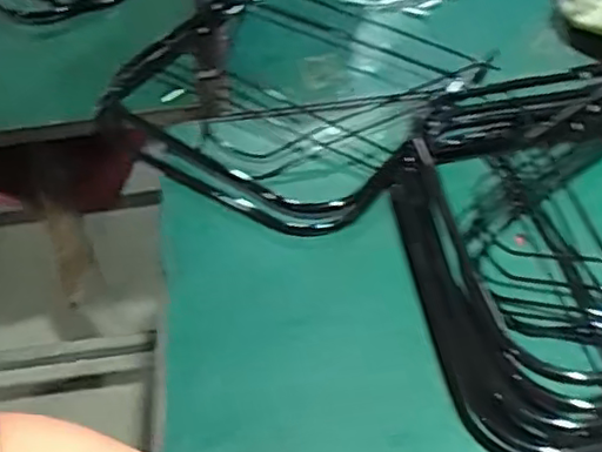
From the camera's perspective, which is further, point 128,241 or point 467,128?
point 128,241

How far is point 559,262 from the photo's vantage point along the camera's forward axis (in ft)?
2.322

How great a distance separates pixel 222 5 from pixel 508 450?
736mm

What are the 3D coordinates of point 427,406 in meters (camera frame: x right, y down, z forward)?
(0.116, 0.166, 0.694)

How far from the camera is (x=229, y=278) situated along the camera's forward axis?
78.8 cm

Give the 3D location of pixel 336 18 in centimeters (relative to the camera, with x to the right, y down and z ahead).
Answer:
(5.2, -30.3, 109.0)

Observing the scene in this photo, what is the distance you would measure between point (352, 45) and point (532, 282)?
478 millimetres

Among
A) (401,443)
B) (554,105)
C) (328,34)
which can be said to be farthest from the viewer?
(328,34)

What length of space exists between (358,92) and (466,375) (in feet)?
1.421

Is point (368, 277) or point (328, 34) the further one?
point (328, 34)

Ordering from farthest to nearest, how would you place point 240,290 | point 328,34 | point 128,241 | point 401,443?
point 128,241
point 328,34
point 240,290
point 401,443

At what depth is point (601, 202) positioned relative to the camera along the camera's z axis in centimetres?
81.2

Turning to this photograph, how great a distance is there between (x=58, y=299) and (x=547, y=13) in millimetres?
1068

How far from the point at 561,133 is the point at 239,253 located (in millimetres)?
392

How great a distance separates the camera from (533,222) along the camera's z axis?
0.820 metres

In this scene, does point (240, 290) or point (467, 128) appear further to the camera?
point (467, 128)

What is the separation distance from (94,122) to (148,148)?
0.104 metres

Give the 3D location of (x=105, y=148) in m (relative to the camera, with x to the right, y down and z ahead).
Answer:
(-0.247, -0.098, 0.969)

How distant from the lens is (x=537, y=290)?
0.715 meters

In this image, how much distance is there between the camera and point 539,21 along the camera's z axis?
1.055 m

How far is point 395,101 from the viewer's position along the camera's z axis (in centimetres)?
94.9

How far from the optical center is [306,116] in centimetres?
94.2

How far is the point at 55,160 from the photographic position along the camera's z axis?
1.020 metres
